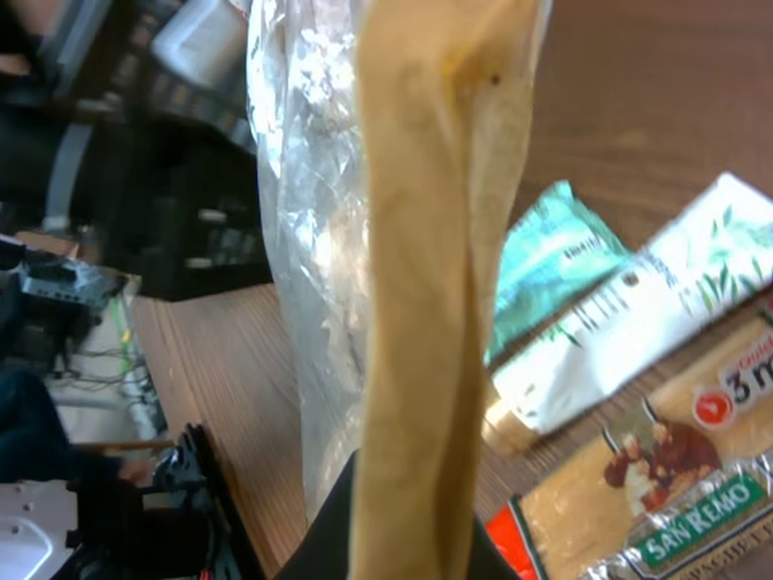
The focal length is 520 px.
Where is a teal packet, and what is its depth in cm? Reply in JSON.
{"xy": [562, 250], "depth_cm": 34.7}
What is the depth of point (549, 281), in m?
0.347
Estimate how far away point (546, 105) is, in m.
0.428
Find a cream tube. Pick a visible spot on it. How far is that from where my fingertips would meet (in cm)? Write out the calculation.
Where the fingertips would meet: pixel (398, 479), depth ≈ 9.5 cm
Cream tube: pixel (735, 240), depth ≈ 28.0 cm
Ahead = object depth - fingertip depth = 28.0 - 9.5 = 18.5 cm
Right of the fingertips ≈ 18.1 cm
Down from the fingertips ≈ -6.0 cm
Straight-line distance = √(ahead² + right² + down²) = √(18.5² + 18.1² + (-6.0)²) = 26.6 cm
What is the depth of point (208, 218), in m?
0.217
